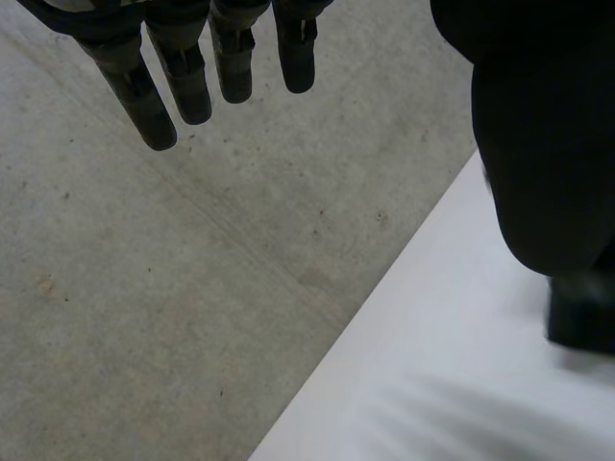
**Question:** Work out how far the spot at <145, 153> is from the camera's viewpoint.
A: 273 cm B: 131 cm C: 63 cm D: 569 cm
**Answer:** C

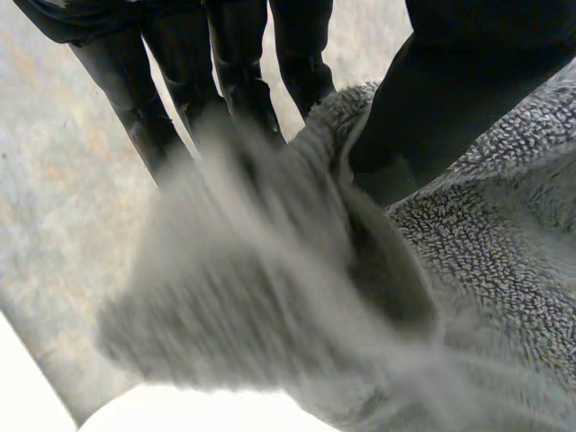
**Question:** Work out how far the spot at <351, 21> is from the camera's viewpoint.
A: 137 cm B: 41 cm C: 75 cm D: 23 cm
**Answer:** C

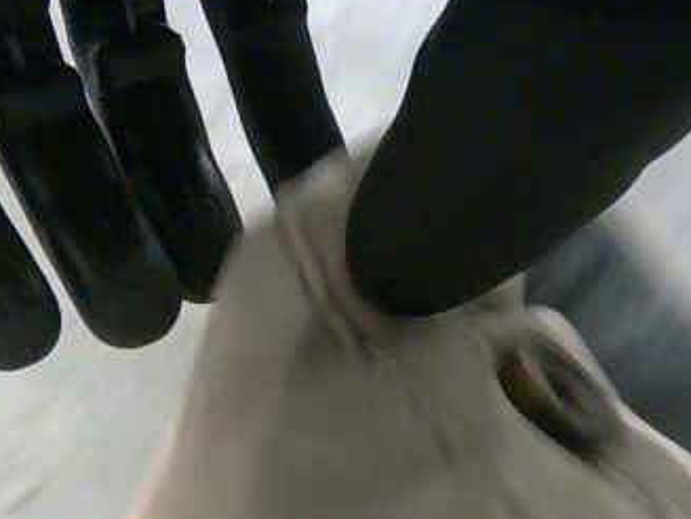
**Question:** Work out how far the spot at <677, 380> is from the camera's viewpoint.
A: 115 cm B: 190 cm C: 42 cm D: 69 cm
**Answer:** D

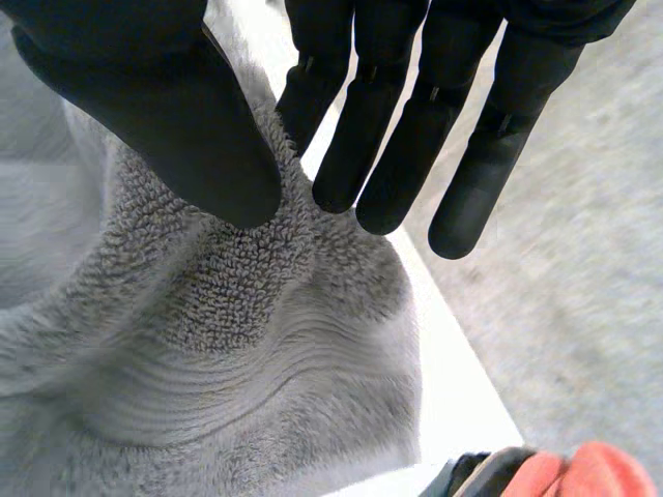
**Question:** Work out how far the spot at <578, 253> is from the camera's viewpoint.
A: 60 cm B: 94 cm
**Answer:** A

